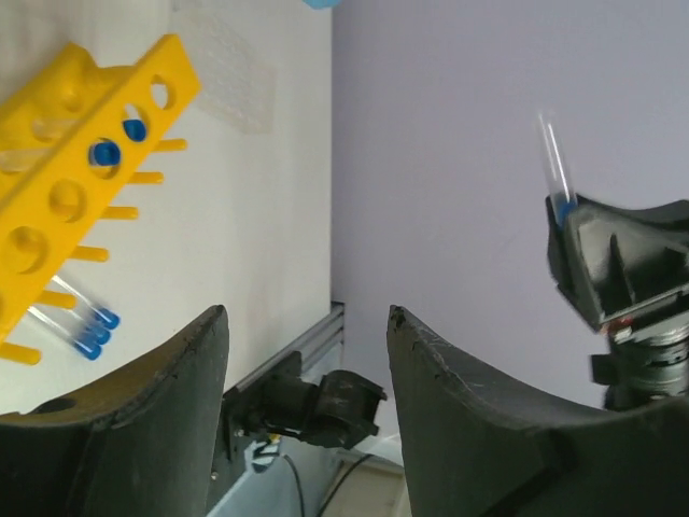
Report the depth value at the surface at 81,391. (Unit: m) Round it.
About 0.08 meters
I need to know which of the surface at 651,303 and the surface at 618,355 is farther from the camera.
The surface at 618,355
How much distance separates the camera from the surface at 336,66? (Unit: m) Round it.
About 0.81 meters
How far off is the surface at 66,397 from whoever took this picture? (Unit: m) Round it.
About 0.08 meters
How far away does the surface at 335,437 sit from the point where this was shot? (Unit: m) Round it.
About 0.53 meters
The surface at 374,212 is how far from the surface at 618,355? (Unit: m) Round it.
About 0.53 meters
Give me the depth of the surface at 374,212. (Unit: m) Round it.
About 0.84 meters
